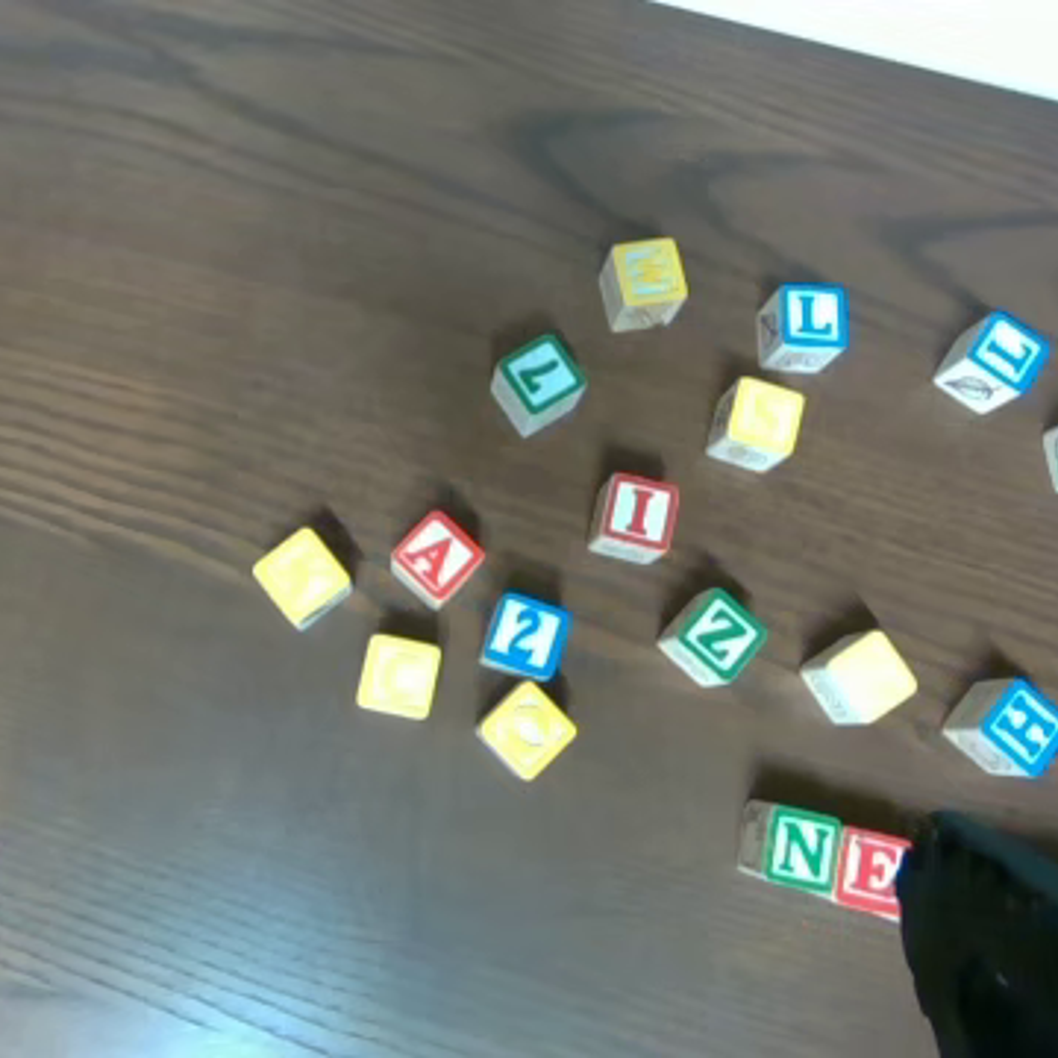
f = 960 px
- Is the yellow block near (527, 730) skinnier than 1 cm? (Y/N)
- N
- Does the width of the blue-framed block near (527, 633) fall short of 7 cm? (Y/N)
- Y
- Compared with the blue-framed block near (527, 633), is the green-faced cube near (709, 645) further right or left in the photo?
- Right
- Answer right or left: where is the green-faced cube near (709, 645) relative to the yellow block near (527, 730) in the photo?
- Right
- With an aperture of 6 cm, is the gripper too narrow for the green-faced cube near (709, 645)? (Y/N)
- N
